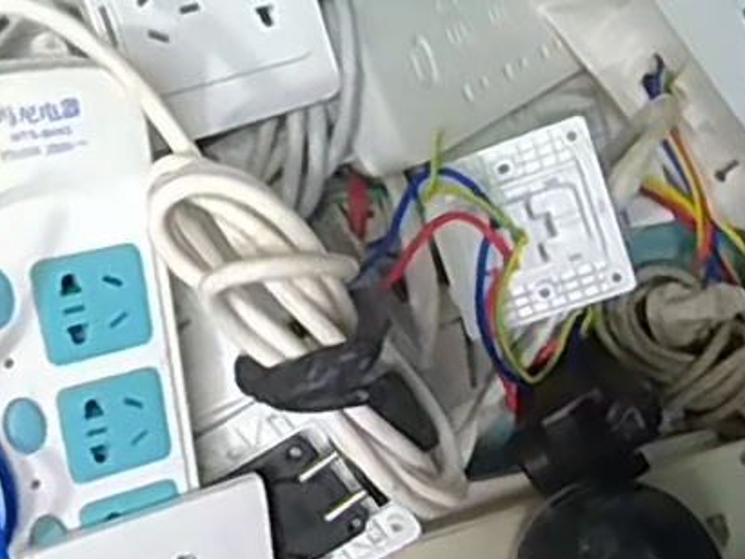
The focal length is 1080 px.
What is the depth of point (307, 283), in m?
0.34
